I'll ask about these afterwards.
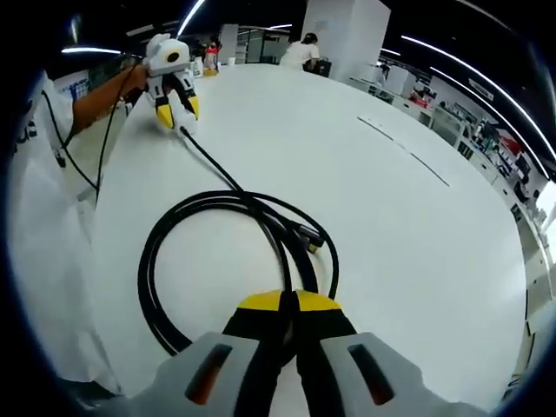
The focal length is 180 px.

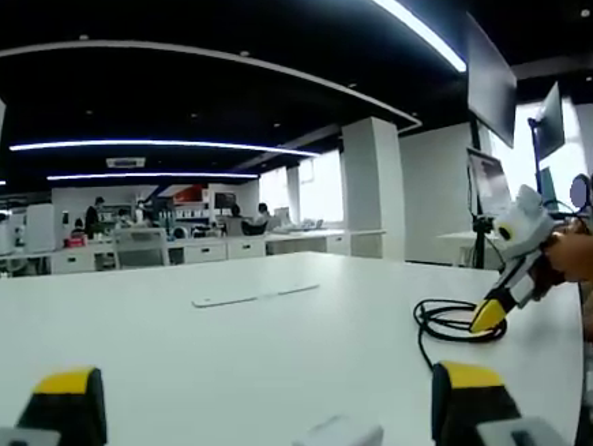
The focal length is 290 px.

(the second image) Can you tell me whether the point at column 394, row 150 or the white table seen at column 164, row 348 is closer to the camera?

The white table seen at column 164, row 348 is closer.

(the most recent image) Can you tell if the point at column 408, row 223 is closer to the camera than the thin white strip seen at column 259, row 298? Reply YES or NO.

NO

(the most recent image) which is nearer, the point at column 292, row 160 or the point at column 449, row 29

The point at column 449, row 29 is closer.

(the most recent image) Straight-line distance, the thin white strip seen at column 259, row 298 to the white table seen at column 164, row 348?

approx 11.0 inches

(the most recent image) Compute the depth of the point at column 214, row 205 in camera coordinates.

Approximately 223.2 inches.

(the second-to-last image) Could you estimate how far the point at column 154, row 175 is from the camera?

Looks like 7.5 inches.

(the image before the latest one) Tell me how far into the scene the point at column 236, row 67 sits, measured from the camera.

I'd say 43.5 inches.

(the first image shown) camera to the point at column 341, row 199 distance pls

The camera is 8.0 inches from the point at column 341, row 199.

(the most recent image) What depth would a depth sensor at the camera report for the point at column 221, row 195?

224.2 inches, roughly.

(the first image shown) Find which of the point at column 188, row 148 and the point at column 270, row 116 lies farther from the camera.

Farther: the point at column 270, row 116

